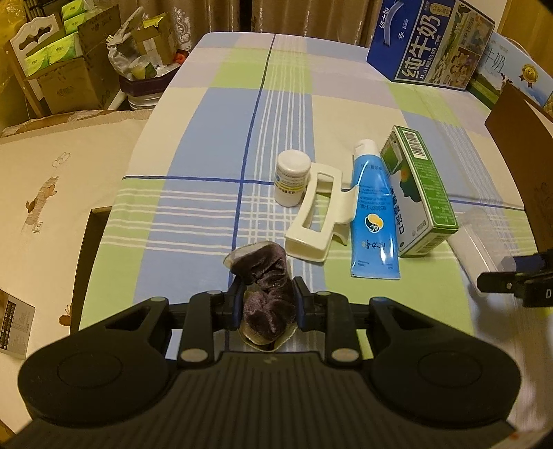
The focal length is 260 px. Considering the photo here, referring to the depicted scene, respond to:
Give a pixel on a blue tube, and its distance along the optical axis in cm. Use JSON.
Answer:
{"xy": [374, 216], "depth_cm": 21.9}

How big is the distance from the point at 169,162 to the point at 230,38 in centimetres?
38.0

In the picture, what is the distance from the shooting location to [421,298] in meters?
0.19

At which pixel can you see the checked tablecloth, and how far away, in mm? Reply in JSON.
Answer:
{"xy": [214, 145], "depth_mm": 265}

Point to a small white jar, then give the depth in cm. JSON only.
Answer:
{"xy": [292, 178], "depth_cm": 20.1}

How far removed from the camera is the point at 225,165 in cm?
25.0

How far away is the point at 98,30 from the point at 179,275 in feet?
3.45

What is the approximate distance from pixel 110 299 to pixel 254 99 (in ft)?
0.94

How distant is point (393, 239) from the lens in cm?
21.1

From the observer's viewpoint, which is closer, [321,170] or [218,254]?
[218,254]

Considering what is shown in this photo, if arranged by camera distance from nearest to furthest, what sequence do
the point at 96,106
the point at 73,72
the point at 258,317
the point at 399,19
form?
the point at 258,317, the point at 399,19, the point at 73,72, the point at 96,106

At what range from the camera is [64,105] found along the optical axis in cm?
71.3

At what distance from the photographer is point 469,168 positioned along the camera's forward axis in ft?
0.95

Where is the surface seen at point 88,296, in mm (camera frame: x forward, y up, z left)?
(168, -64, 150)

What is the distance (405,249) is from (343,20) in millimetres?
1436

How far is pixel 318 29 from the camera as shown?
3.693 feet

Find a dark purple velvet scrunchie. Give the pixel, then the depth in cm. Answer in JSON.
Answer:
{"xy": [268, 285], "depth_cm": 13.6}

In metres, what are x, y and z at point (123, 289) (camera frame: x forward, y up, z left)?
(0.176, -0.056, 0.117)

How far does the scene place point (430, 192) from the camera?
0.18 metres

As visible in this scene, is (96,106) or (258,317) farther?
(96,106)

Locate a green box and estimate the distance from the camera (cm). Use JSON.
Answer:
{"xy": [420, 188], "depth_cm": 18.2}

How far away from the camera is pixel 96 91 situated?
0.73m
